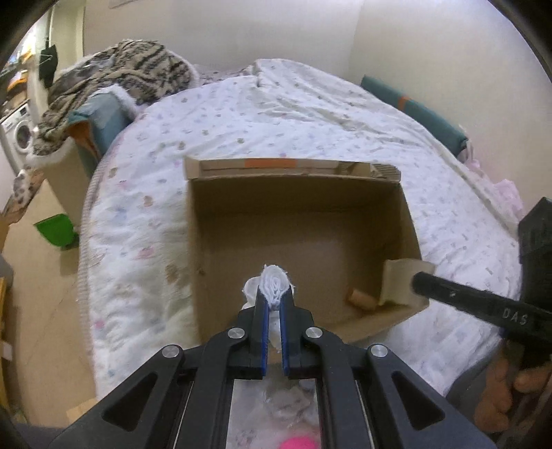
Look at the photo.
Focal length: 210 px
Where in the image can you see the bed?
(276, 113)
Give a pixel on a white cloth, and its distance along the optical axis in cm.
(274, 285), 11.5 centimeters
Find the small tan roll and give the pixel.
(362, 297)
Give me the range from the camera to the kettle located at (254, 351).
not in this picture
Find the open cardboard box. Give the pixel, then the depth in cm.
(300, 193), 26.5 centimeters
